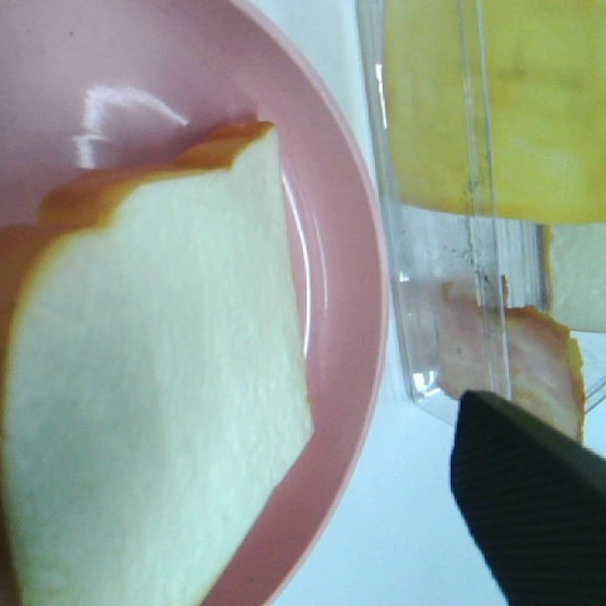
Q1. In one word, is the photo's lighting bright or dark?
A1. Bright

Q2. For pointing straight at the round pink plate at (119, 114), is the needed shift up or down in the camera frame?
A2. up

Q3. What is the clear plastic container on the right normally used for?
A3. It is normally used for holding or storing items such as food.

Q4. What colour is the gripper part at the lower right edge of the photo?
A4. Black

